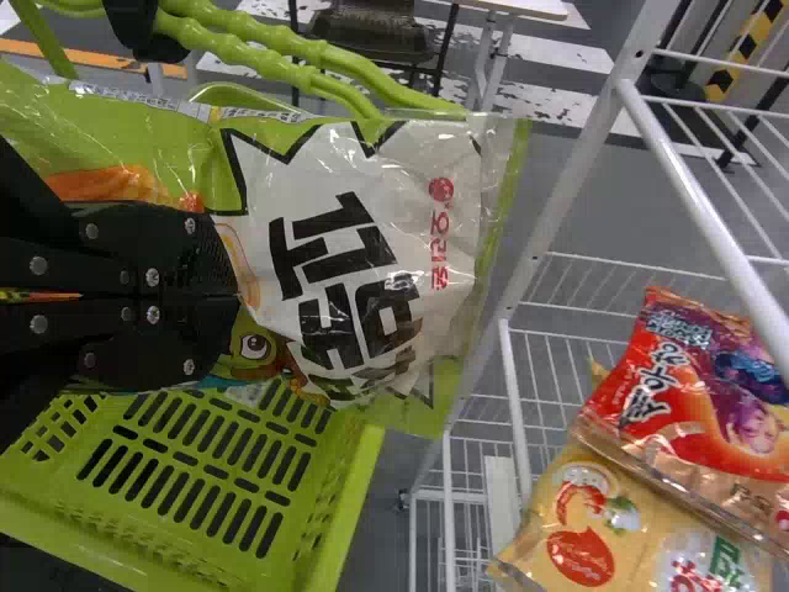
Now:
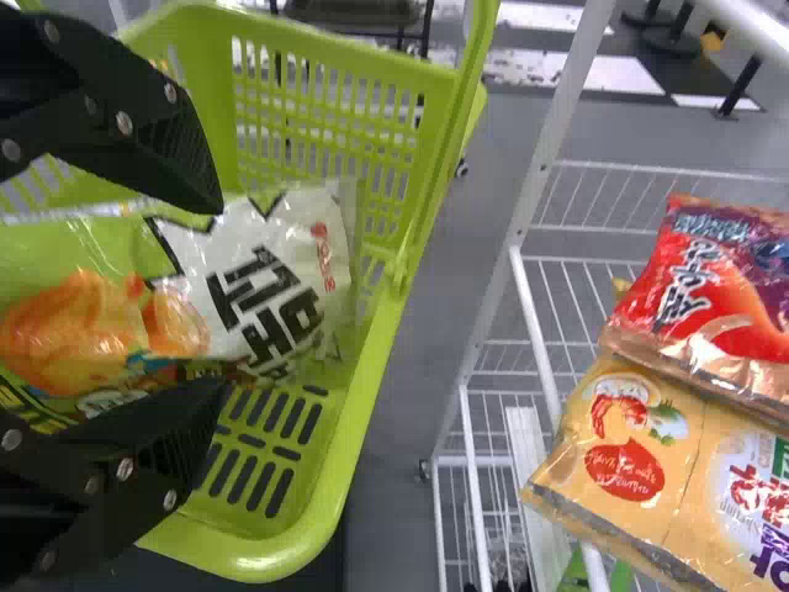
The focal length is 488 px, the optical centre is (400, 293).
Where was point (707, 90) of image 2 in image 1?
[705, 141]
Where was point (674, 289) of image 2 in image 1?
[640, 390]
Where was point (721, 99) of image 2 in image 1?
[719, 151]
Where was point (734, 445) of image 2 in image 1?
[678, 541]
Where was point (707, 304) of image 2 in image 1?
[667, 408]
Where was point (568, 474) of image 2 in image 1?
[531, 554]
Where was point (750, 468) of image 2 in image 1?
[690, 563]
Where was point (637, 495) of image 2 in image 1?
[590, 580]
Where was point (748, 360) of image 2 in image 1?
[697, 466]
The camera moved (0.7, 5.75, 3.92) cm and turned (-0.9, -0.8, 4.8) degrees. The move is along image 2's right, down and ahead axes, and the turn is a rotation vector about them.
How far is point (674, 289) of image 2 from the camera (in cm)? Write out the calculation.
Match in image 1: (640, 390)
Lens distortion: small
Corrected for the turn = (640, 390) rotated by (0.9, 0.8, -4.8) degrees = (655, 362)
Parallax in y = 362 - 289 = 73 px
Pixels from centre = 362 - 293 = 69 px
Depth = (focal length * move down - pixels from centre * move ahead) / parallax = (488 * 5.75 - 69 * 3.92) / 73 = (2806 - 270.48) / 73 = 2535.52 / 73 = 34.7 cm
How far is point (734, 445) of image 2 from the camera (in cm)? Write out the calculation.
Match in image 1: (678, 541)
Lens distortion: small
Corrected for the turn = (678, 541) rotated by (0.9, 0.8, -4.8) degrees = (705, 509)
Parallax in y = 509 - 445 = 64 px
Pixels from centre = 509 - 293 = 216 px
Depth = (focal length * move down - pixels from centre * move ahead) / parallax = (488 * 5.75 - 216 * 3.92) / 64 = (2806 - 846.72) / 64 = 1959.28 / 64 = 30.6 cm
